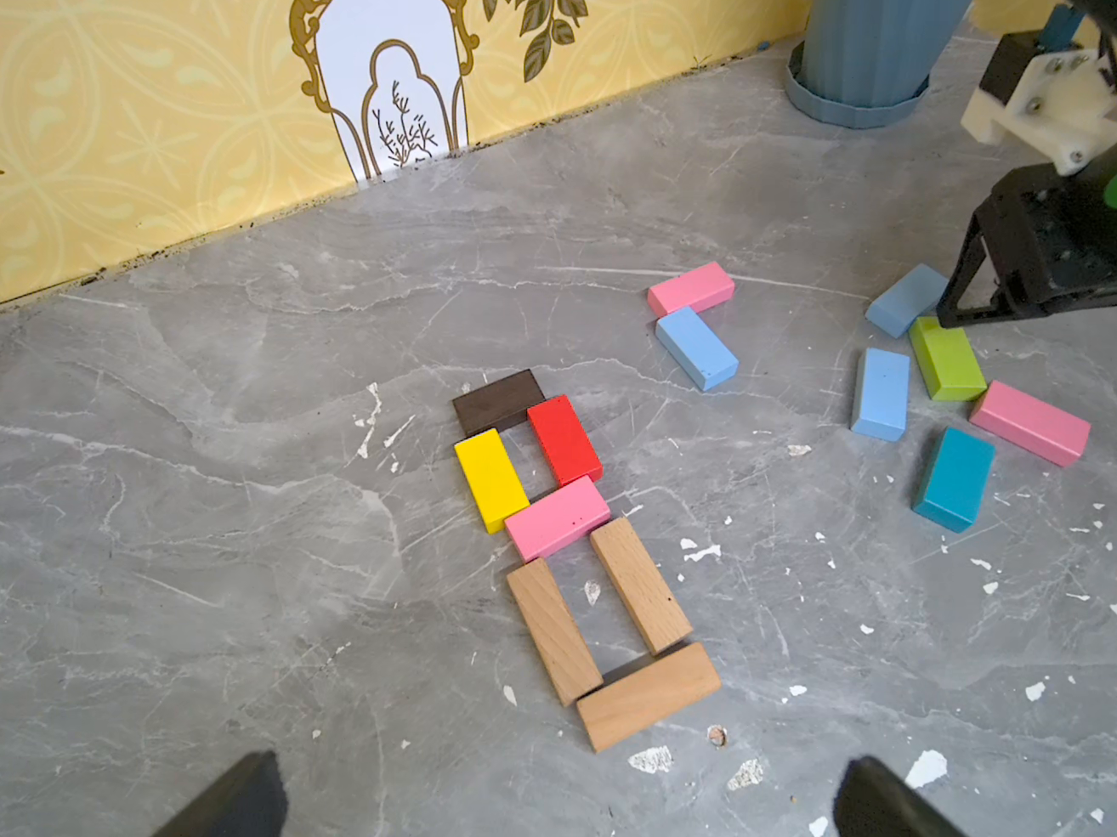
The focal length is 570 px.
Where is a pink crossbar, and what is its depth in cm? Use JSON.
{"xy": [1012, 414], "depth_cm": 36.6}
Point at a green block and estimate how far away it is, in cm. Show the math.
Location: (949, 364)
Edge pixels: (927, 316), (963, 400)
Apparent size = sqrt((963 - 927)^2 + (400 - 316)^2) = 91 px
Actual size ≈ 6.2 cm
Distance from the camera = focal length * actual size / apparent size = 570 * 6.2 / 91 = 38.8 cm
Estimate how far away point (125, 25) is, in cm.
41.2
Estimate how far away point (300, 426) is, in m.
0.408
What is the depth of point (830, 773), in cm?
28.8
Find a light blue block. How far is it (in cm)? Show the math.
Location: (688, 340)
Edge pixels: (669, 315), (723, 380)
Apparent size = sqrt((723 - 669)^2 + (380 - 315)^2) = 85 px
Actual size ≈ 6.2 cm
Distance from the camera = focal length * actual size / apparent size = 570 * 6.2 / 85 = 41.6 cm
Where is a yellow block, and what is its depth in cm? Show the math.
Location: (490, 474)
Edge pixels: (475, 436), (508, 516)
Apparent size = sqrt((508 - 475)^2 + (516 - 436)^2) = 87 px
Actual size ≈ 5.7 cm
Distance from the camera = focal length * actual size / apparent size = 570 * 5.7 / 87 = 37.3 cm
